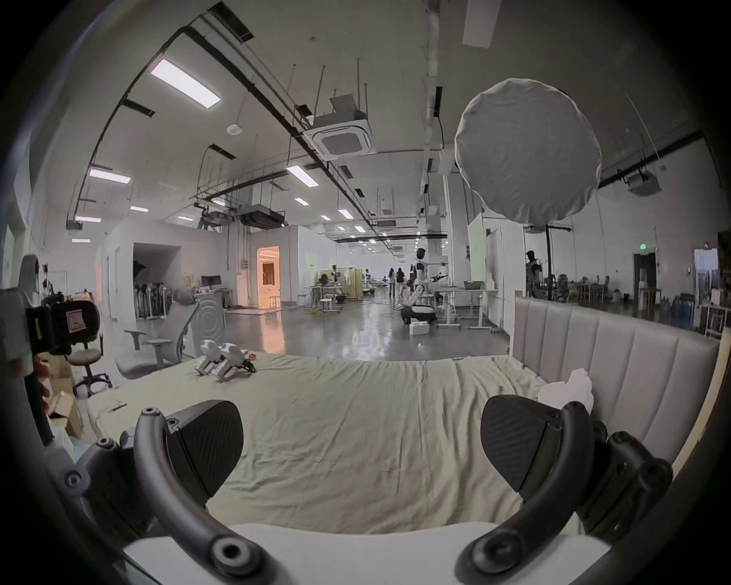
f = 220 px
Q1. For the surface at column 271, row 219 and the surface at column 409, row 320, how much farther from the camera is the first? Report lengths in m. Tell me briefly.
A1. 2.65 meters behind.

Q2. Measure how far the surface at column 460, row 418 and the surface at column 393, row 299 are from each other. Report lengths in m. Tell me briefly.
A2. Estimated: 6.44 meters.

Q3. distance from camera to the surface at column 393, row 299? Report lengths in m. Tell me briefly.
A3. Close to 7.01 meters.

Q4. How far from the surface at column 271, row 219 is the surface at column 319, row 256? Report lengths in m. Tell me briefly.
A4. Somewhere around 2.24 meters.

Q5. Out of the surface at column 422, row 141 and the surface at column 460, row 418, which is closer in? Answer in a sentence.
A5. The surface at column 460, row 418 is the nearer one.

Q6. Say the depth of the surface at column 498, row 196. Report lengths in m. Tell me briefly.
A6. Maybe 1.02 meters.

Q7. What's the distance to the surface at column 319, row 256 from the camera position? Report lengths in m. Answer in a sentence.
A7. I'd estimate 7.88 meters.

Q8. How far is it from the surface at column 409, row 320 over to the surface at column 422, row 141? Report lengths in m. Tell me briefly.
A8. About 5.07 meters.

